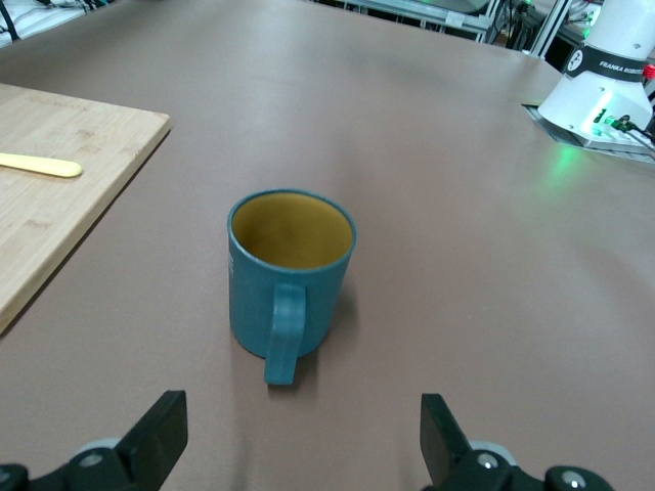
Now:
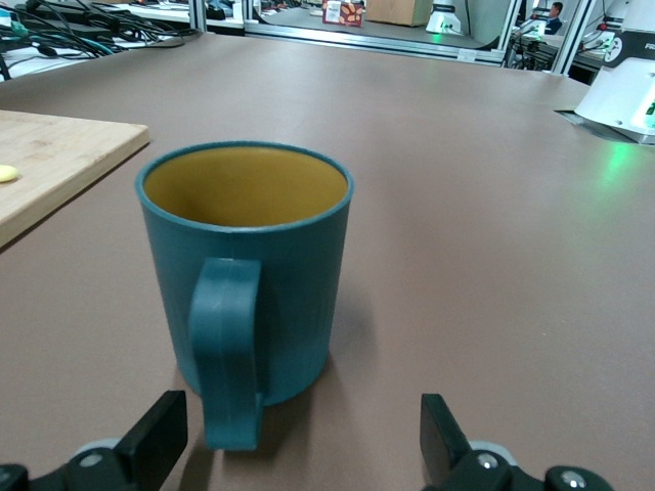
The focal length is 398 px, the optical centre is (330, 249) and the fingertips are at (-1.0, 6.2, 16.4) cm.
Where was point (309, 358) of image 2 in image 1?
[320, 331]
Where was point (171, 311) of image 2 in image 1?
[241, 306]
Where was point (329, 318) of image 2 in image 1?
[333, 309]
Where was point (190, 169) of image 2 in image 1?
[256, 210]
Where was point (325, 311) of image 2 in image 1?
[332, 306]
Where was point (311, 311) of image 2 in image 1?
[326, 306]
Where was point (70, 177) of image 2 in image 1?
[121, 172]
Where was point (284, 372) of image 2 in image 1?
[306, 340]
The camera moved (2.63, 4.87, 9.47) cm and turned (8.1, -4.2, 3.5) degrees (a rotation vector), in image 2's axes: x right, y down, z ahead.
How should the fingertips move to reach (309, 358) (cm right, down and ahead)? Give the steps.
Same point in image 1: (320, 331)
Lens distortion: small
Without the rotation = (320, 331) rotated by (-8.1, 4.2, -3.5) degrees = (356, 392)
Disparity in x = 356 - 309 = 47 px
Pixels from centre = 356 - 330 = 26 px
Depth = (focal length × move right - pixels from centre × move ahead) / disparity = (398 × 2.63 - 26 × 9.47) / 47 = (1046.74 - 246.22) / 47 = 800.52 / 47 = 17.0 cm
Right of the camera = (x - centre x) × depth / focal length = (309 - 330) × 17.0 / 398 = -0.9 cm
Down from the camera = (y - centre y) × depth / focal length = (358 - 249) × 17.0 / 398 = 4.7 cm
Offset = (right, down, depth) - fingertips = (-0.9, 4.7, 17.0) - (-1.0, 6.2, 16.4) = (0.1, -1.5, 0.6) cm
Between the fingers? maybe
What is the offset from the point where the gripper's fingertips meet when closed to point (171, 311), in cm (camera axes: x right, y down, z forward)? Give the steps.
Same point in image 1: (241, 306)
Lens distortion: small
Without the rotation = (241, 306) rotated by (-8.1, 4.2, -3.5) degrees = (274, 368)
Disparity in x = 274 - 171 = 103 px
Pixels from centre = 274 - 330 = -56 px
Depth = (focal length × move right - pixels from centre × move ahead) / disparity = (398 × 2.63 - (-56) × 9.47) / 103 = (1046.74 - (-530.32)) / 103 = 1577.06 / 103 = 15.3 cm
Right of the camera = (x - centre x) × depth / focal length = (171 - 330) × 15.3 / 398 = -6.1 cm
Down from the camera = (y - centre y) × depth / focal length = (311 - 249) × 15.3 / 398 = 2.4 cm
Offset = (right, down, depth) - fingertips = (-6.1, 2.4, 15.3) - (-1.0, 6.2, 16.4) = (-5.1, -3.8, -1.1) cm
Between the fingers? no
